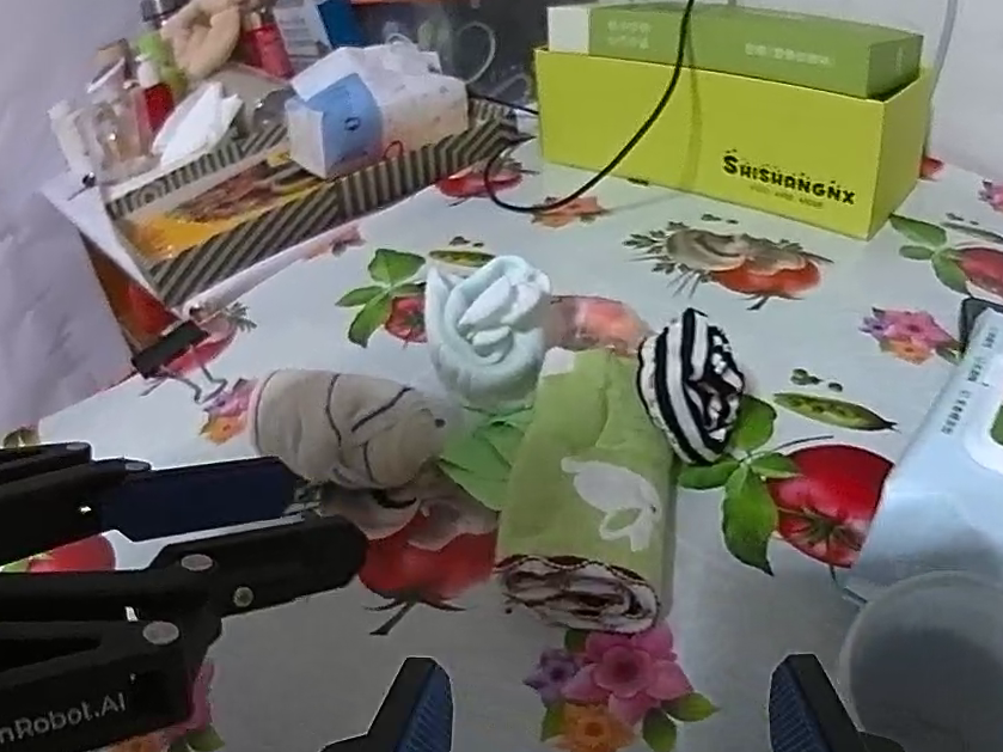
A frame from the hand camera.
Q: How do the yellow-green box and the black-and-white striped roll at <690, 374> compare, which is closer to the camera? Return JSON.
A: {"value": "black-and-white striped roll"}
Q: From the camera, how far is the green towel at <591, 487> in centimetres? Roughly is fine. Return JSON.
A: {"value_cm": 25}
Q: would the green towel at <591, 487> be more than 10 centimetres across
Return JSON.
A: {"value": false}
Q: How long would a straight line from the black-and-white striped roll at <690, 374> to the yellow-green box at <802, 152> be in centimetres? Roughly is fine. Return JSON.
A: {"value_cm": 26}
